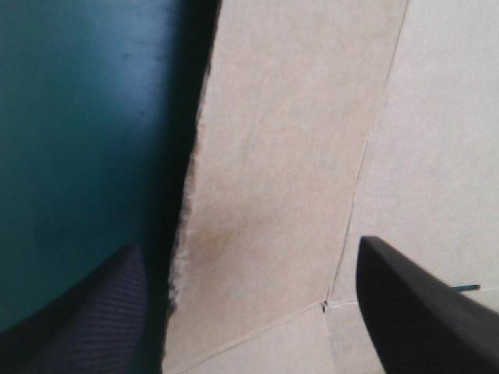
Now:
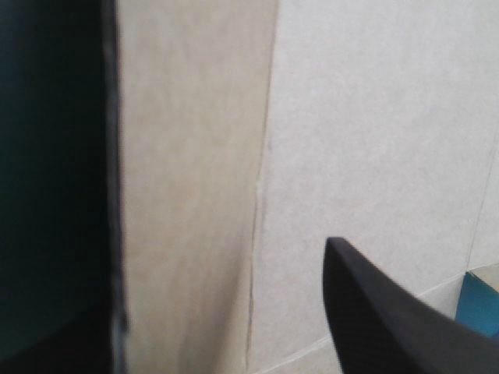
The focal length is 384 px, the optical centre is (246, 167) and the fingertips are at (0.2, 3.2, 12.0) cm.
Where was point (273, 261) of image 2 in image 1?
[370, 205]
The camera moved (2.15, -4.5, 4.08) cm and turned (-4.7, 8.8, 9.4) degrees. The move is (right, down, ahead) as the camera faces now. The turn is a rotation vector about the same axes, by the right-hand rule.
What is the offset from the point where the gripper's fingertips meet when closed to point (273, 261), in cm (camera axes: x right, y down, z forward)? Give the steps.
Match in image 1: (370, 205)
Lens distortion: small
With the camera's turn undone = (370, 205) rotated by (4.7, -8.8, -9.4) degrees = (309, 157)
Disparity in y = 157 - 261 = -104 px
Pixels from centre = 157 - 167 = -10 px
Depth = (focal length × move down - pixels from centre × move ahead) / disparity = (384 × (-4.5) - (-10) × 4.08) / (-104) = (-1728 - (-40.8)) / (-104) = -1687.2 / (-104) = 16.2 cm
Right of the camera = (x - centre x) × depth / focal length = (273 - 246) × 16.2 / 384 = 1.1 cm
Down from the camera = (y - centre y) × depth / focal length = (261 - 167) × 16.2 / 384 = 4.0 cm
Offset = (right, down, depth) - fingertips = (1.1, 4.0, 16.2) - (0.2, 3.2, 12.0) = (0.9, 0.8, 4.2) cm
Is that point where the fingertips would close? no
